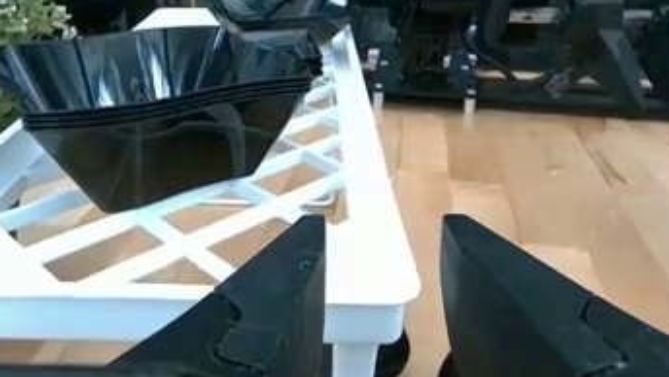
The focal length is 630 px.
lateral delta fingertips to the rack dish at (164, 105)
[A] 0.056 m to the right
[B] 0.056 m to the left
[B]
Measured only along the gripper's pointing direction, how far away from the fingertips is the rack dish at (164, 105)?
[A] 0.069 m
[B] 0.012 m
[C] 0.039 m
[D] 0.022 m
[A]
